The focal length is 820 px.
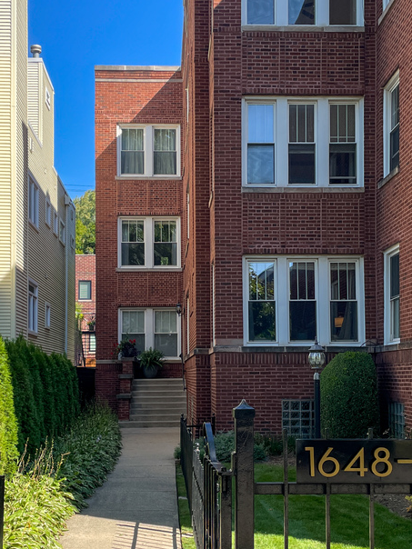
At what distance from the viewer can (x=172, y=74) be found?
3035 centimetres

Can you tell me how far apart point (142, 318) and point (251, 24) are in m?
14.6

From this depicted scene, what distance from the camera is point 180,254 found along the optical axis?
2974 centimetres

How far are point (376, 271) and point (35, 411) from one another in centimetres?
734

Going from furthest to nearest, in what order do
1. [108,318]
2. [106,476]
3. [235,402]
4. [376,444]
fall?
1. [108,318]
2. [235,402]
3. [106,476]
4. [376,444]

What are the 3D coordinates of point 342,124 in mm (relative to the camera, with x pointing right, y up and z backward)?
(2928, 3229, -17520)

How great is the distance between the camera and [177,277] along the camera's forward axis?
2981cm

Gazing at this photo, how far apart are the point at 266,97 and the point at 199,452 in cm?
1272

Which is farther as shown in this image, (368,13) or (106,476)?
(368,13)

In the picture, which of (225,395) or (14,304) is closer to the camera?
(225,395)

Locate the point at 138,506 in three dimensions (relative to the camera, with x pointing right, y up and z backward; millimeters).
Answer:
(-886, -3071, -10902)

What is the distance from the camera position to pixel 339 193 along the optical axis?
17225 millimetres

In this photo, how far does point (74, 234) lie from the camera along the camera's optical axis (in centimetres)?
3623

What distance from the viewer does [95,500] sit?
11485mm

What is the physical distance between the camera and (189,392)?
22.7 metres

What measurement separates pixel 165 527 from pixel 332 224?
30.5 ft

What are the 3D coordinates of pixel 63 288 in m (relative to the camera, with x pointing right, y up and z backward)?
(-5.46, -0.54, -31.74)

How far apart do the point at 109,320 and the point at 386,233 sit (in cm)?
1538

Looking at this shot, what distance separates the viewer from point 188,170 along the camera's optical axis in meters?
23.6

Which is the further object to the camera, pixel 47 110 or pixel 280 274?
pixel 47 110

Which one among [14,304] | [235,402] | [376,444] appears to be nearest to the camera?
[376,444]

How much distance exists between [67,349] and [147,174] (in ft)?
26.0

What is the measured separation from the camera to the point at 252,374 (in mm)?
17016
